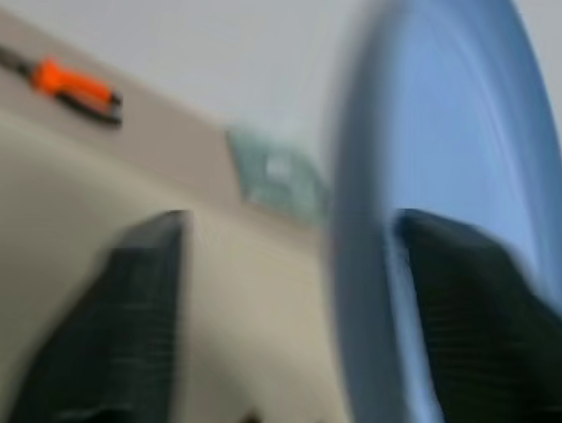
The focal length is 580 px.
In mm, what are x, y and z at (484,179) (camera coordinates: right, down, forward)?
(84, -13, 244)

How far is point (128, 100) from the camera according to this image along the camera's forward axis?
0.63 m

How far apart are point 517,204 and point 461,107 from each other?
58 mm

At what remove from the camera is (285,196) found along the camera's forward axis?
26.63 inches

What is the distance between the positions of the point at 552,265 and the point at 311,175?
50.8 centimetres

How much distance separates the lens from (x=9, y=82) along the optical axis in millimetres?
497

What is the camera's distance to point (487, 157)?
0.25m

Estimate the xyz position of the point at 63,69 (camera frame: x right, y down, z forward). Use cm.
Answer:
(-20.8, -13.6, 53.6)

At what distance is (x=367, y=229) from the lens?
0.354 feet

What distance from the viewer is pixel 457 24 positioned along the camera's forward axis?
0.688 ft

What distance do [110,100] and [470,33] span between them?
0.43 m

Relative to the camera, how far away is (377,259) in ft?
0.35

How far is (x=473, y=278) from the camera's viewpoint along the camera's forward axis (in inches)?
3.14

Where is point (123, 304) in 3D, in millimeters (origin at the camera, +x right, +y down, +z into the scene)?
(-19, 11, 71)

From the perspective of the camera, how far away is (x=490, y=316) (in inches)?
2.95

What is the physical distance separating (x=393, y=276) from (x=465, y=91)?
0.15m

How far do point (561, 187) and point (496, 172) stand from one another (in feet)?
0.14
